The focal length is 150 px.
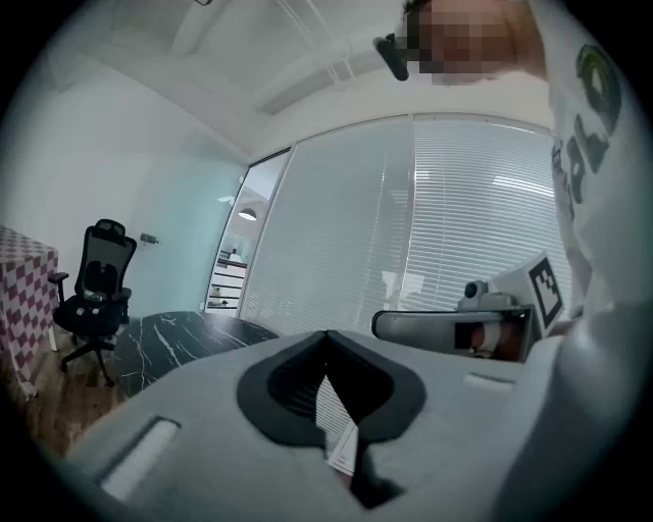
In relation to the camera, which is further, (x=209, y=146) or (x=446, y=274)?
(x=209, y=146)

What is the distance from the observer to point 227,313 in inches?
87.34

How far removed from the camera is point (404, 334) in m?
0.101

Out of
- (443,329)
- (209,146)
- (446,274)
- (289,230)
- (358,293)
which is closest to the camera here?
(443,329)

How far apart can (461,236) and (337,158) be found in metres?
0.979

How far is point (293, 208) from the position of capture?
1.136 metres

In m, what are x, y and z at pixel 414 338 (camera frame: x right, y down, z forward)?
(0.065, 0.059, 0.097)

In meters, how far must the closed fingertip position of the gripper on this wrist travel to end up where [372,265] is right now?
0.673

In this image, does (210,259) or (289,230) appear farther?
(210,259)

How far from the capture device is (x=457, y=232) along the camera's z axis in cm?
57.5

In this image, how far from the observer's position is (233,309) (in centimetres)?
232.1

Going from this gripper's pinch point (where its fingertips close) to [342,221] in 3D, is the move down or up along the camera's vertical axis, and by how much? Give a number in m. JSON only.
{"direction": "up", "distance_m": 0.273}

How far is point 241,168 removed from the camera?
1794 mm

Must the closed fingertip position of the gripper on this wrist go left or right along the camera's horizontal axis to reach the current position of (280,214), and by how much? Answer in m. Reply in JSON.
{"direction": "left", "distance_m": 0.389}

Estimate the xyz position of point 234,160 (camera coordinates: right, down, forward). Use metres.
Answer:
(-1.239, -1.314, 1.670)

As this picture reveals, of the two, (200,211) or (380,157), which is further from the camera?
(200,211)

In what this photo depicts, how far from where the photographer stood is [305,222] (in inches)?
40.75

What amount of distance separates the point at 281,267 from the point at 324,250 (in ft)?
1.169

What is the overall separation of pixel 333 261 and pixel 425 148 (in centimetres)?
90.9

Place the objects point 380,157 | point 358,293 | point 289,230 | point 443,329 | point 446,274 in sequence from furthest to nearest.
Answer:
point 289,230, point 380,157, point 358,293, point 446,274, point 443,329

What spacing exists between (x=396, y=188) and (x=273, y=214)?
959 mm

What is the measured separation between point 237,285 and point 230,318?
1724 millimetres

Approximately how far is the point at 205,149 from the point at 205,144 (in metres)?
0.067

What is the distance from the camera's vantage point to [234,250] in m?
2.613

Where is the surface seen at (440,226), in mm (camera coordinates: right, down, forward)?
(531, -150, 622)

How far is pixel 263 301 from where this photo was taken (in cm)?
105.5

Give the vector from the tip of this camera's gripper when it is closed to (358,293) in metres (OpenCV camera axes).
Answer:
(0.149, 0.118, 0.637)
